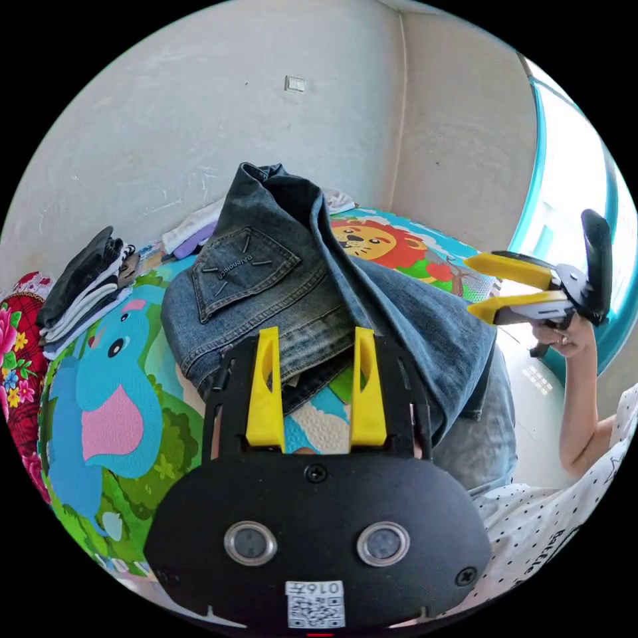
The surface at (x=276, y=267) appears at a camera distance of 28.7 centimeters.
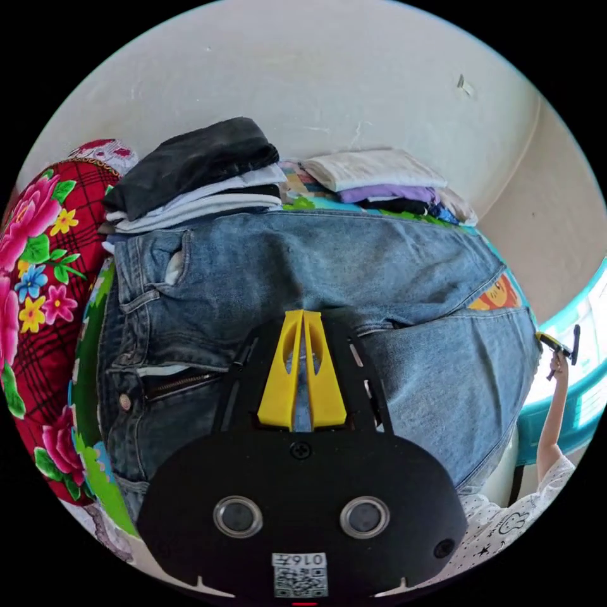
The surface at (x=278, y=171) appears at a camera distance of 31.5 centimeters.
